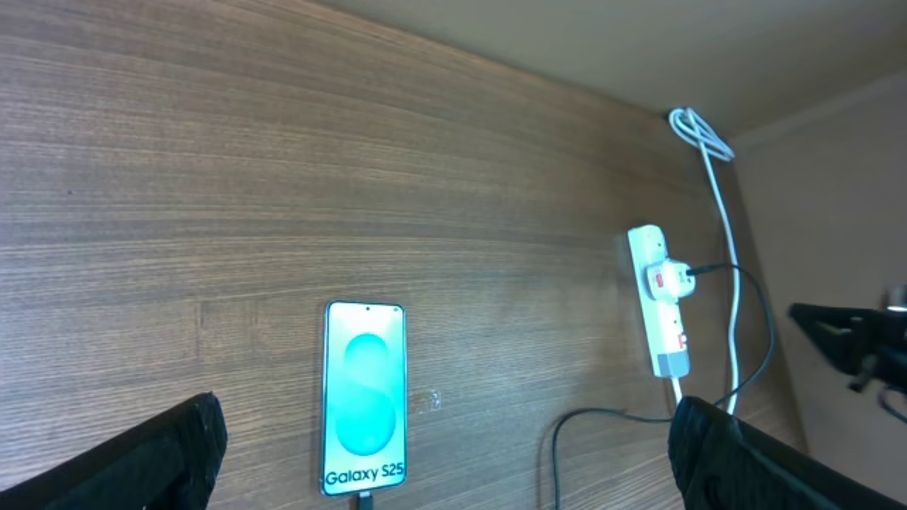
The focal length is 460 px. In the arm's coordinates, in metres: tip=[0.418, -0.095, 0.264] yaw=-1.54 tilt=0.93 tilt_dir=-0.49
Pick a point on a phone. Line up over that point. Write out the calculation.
Phone: at (363, 384)
Spot straight below the gripper: (230, 407)
Error right in the picture ≈ 0.096 m
Error up in the picture ≈ 0.018 m
Picture right, in the arm's axes = (cos(yaw), sin(yaw)) = (cos(-1.54), sin(-1.54)) = (0.031, -1.000)
Picture up, in the arm's axes = (-sin(yaw), cos(yaw)) = (1.000, 0.031)
Move = error right * picture right + error up * picture up = 0.096 * (0.031, -1.000) + 0.018 * (1.000, 0.031) = (0.021, -0.095) m
New position = tip + move = (0.418, -0.095) + (0.021, -0.095) = (0.439, -0.190) m
Length of the move = sqrt(0.021^2 + (-0.095)^2) = 0.097 m
Lined up before the move (within 0.02 m)? 0.097 >= 0.02, so no
